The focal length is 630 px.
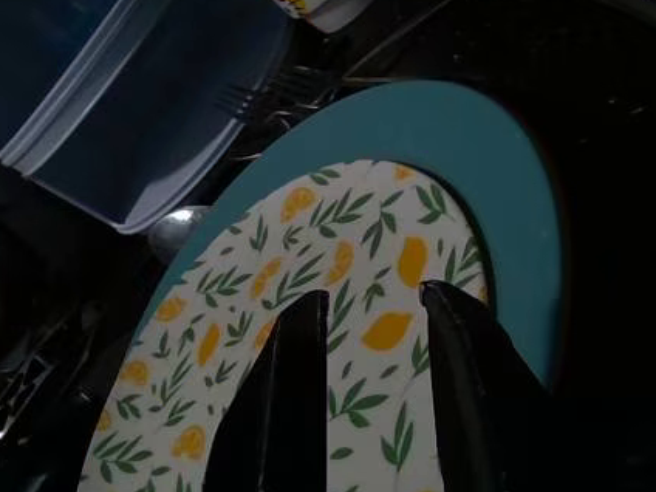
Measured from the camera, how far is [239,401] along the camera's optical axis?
0.084 m

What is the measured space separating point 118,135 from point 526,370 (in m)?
0.373

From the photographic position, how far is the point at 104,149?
16.06 inches

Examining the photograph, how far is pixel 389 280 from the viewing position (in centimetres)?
20.1

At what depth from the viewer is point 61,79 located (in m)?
0.370

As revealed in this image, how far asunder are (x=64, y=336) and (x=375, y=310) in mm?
187

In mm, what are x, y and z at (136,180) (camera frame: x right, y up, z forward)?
(-132, 46, 435)

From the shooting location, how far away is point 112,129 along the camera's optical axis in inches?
15.73

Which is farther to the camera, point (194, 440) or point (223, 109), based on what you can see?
point (223, 109)

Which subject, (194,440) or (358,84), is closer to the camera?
(194,440)

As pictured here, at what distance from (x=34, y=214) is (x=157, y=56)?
211 millimetres

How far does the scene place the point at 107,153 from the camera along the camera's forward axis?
0.412 meters

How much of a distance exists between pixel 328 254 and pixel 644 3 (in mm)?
141

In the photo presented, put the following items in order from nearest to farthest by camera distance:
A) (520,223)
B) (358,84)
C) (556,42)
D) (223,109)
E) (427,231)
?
(520,223), (427,231), (556,42), (358,84), (223,109)

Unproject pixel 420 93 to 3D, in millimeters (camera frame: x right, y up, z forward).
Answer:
(32, 53, 215)

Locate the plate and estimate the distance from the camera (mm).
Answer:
(280,234), 266 mm

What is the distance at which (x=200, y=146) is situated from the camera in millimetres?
418

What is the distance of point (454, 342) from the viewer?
8.8 cm
